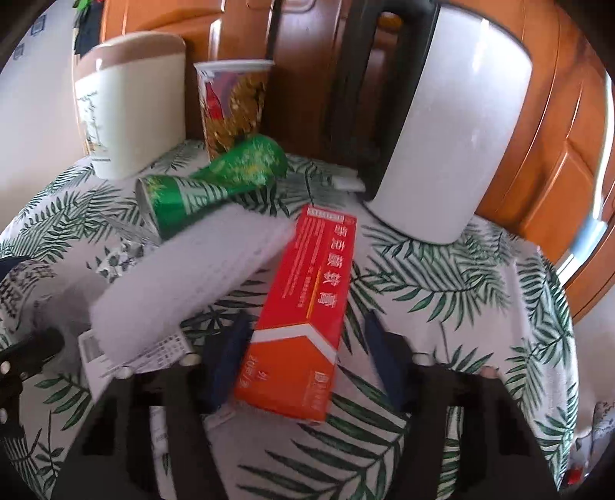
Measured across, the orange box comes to 4 centimeters.
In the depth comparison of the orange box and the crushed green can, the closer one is the orange box.
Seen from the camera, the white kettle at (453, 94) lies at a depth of 12 centimeters.
